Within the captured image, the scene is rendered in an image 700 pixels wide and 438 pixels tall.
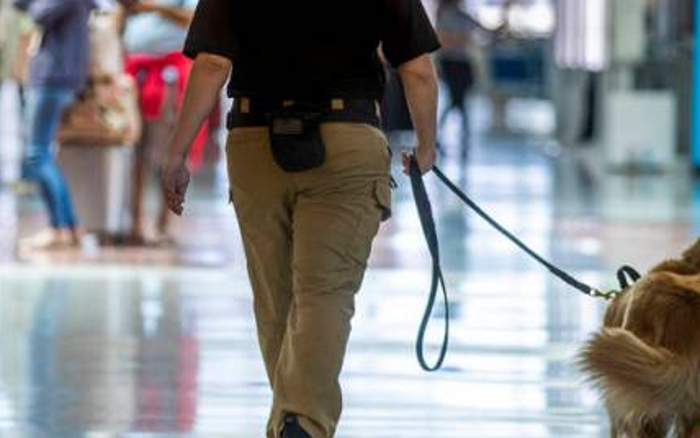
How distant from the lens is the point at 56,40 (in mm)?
13215

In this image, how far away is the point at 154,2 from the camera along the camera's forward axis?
13720 millimetres

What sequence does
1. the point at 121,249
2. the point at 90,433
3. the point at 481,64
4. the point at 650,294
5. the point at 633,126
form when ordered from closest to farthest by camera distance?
the point at 650,294 → the point at 90,433 → the point at 121,249 → the point at 633,126 → the point at 481,64

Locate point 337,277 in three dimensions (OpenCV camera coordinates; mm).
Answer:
(-30, 142, 6306)

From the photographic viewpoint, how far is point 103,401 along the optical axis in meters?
8.00

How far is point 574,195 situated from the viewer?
59.6 feet

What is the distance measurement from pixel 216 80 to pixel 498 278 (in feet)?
19.7

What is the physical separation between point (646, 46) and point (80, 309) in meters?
12.7

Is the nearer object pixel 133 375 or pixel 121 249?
pixel 133 375

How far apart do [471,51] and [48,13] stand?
10784 mm

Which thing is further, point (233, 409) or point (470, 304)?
point (470, 304)

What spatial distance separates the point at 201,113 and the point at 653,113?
1581cm

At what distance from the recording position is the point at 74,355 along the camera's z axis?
912cm

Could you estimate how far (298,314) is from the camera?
249 inches

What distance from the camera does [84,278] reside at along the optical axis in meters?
11.9

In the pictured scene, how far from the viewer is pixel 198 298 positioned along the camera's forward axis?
11164mm

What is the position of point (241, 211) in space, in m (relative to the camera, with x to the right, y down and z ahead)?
(-0.27, -0.02, 6.43)

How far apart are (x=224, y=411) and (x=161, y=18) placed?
249 inches

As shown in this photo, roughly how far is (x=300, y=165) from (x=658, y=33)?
18740 millimetres

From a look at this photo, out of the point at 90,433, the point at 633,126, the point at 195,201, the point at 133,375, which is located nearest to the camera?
the point at 90,433

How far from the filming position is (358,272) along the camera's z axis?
6.39 meters

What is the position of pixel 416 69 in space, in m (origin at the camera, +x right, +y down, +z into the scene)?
(0.16, -0.37, 6.32)

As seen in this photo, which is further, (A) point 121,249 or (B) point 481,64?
(B) point 481,64
